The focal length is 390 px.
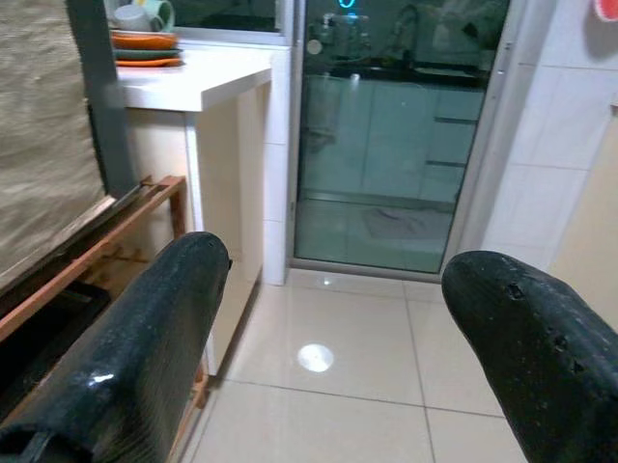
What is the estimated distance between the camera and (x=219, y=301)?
0.099m

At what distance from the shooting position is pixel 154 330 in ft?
0.204

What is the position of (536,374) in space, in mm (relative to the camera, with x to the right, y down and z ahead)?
(40, 26, 69)

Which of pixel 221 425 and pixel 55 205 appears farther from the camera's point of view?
pixel 221 425

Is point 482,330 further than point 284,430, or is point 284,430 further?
point 284,430

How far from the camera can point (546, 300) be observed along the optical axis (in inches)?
2.71

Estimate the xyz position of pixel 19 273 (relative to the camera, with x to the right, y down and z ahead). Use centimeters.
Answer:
(-28.6, 4.8, 38.7)

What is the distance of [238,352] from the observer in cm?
105.4

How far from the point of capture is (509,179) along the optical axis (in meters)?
1.016

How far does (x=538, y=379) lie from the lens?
2.70 inches

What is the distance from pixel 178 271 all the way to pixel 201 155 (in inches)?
26.15

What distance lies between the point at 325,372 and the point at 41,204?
31.62 inches

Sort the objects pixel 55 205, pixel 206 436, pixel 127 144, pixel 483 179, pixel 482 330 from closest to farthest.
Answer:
pixel 482 330 → pixel 55 205 → pixel 127 144 → pixel 206 436 → pixel 483 179

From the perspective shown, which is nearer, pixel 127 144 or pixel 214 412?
pixel 127 144

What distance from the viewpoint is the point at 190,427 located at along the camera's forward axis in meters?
0.884

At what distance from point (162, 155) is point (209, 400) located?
0.598 meters

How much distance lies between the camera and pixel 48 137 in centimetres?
40.6

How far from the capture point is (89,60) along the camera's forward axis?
0.457m

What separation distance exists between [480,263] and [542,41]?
106.1 cm

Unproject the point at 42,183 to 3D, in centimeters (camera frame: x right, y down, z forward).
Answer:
(-27.4, -4.2, 40.2)

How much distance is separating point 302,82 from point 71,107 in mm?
800

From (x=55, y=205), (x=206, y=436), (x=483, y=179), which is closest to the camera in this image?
(x=55, y=205)

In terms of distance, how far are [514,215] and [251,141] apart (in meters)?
0.723
